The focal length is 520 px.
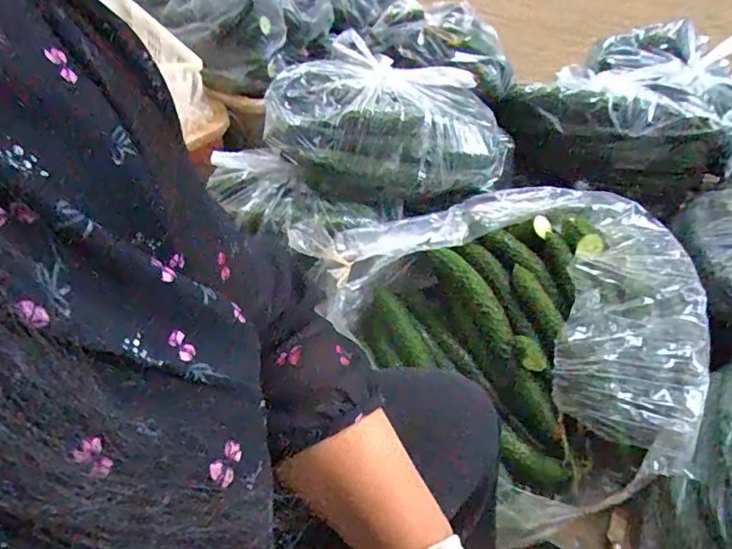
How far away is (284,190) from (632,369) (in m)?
0.503

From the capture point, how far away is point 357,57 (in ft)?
2.638

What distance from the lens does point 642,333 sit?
60.7cm

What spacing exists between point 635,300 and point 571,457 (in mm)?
205

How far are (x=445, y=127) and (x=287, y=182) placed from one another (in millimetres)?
236

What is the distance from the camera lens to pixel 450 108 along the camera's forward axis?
0.744m

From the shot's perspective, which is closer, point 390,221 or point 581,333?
point 581,333

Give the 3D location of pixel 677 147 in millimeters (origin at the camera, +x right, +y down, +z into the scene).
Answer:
(477, -195, 794)

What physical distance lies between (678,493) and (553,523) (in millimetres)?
132

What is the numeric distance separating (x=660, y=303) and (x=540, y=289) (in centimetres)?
14.0

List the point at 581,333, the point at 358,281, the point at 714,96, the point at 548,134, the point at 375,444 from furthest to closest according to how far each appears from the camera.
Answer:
the point at 714,96, the point at 548,134, the point at 358,281, the point at 581,333, the point at 375,444

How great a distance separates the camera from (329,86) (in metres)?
0.739

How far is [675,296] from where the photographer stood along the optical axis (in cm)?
63.7

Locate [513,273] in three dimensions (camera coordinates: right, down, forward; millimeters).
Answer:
(201, -2, 705)

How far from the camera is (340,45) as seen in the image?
2.660ft

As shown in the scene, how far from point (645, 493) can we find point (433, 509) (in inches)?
13.88

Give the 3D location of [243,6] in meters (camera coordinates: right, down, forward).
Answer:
(-0.212, -0.461, 0.895)

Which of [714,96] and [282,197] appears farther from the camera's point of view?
[714,96]

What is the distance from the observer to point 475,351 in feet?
2.272

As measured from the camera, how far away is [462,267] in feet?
2.367

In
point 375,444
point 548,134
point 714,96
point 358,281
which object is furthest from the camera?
point 714,96

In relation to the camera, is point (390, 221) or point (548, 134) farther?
point (548, 134)

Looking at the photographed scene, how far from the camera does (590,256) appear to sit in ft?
2.197
